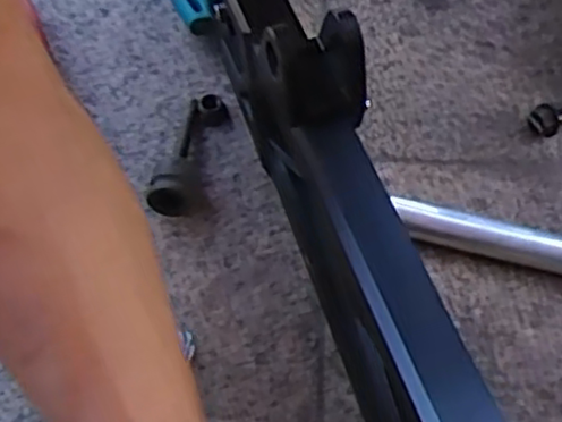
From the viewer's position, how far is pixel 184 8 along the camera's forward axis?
1.520 feet

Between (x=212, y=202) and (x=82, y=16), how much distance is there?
0.516ft

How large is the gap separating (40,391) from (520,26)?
36.3cm

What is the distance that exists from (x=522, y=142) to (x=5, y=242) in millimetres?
303

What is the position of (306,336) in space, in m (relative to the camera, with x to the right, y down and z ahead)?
(0.013, 0.064, 0.392)

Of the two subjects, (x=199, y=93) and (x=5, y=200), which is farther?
(x=199, y=93)

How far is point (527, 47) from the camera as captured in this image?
1.578 ft

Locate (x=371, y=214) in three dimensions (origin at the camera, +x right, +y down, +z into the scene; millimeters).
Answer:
(37, 2, 316)

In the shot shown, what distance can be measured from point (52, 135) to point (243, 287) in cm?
15.1

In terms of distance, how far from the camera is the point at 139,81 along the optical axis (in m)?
0.463

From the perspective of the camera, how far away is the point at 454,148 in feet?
1.475

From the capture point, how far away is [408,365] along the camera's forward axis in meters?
0.285

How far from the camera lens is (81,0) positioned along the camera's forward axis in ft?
1.609

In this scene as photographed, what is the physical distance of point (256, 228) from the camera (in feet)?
1.384

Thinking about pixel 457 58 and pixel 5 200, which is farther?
pixel 457 58

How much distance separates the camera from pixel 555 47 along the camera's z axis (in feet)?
1.575

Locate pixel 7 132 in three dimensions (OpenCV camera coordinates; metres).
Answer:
(-0.100, -0.029, 0.277)

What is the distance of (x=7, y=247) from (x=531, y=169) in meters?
0.298

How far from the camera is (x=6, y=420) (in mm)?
366

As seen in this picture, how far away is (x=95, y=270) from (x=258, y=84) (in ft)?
0.462
